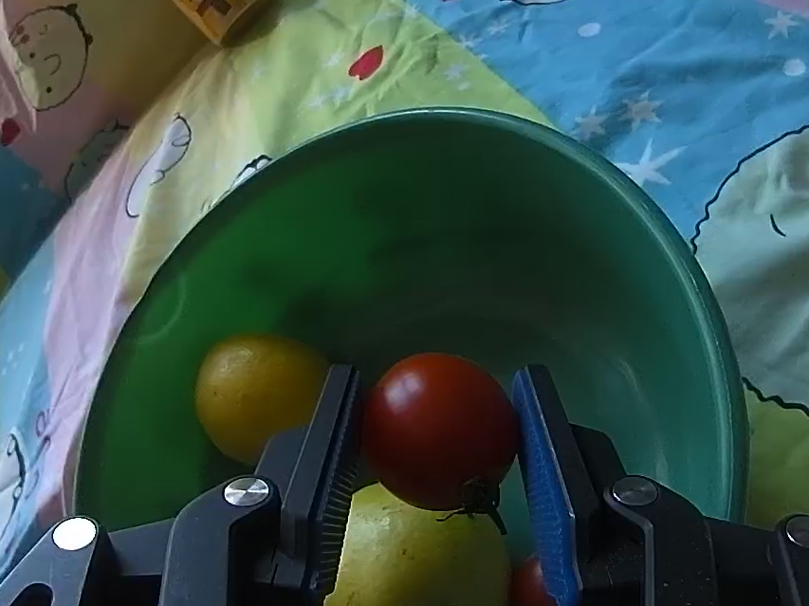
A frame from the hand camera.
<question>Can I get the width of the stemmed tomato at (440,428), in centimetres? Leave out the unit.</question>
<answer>3.1</answer>
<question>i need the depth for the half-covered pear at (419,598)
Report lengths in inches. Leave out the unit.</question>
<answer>4.7</answer>
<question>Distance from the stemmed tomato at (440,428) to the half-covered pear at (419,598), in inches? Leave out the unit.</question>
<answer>2.1</answer>
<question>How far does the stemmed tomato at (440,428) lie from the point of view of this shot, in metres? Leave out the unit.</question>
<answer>0.102</answer>
